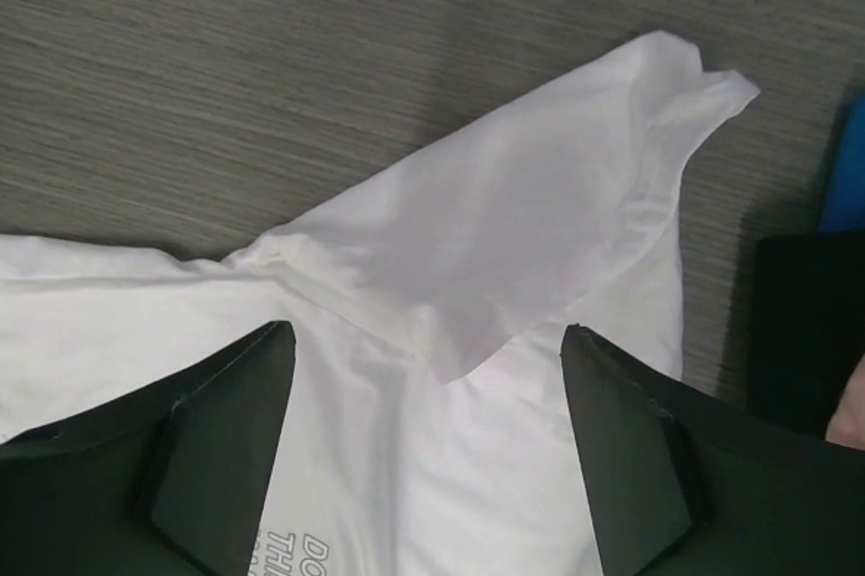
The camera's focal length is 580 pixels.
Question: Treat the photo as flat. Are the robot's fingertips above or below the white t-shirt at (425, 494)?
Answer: Above.

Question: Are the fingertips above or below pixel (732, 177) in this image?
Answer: Below.

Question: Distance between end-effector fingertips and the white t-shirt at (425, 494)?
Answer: Approx. 13.0 cm.

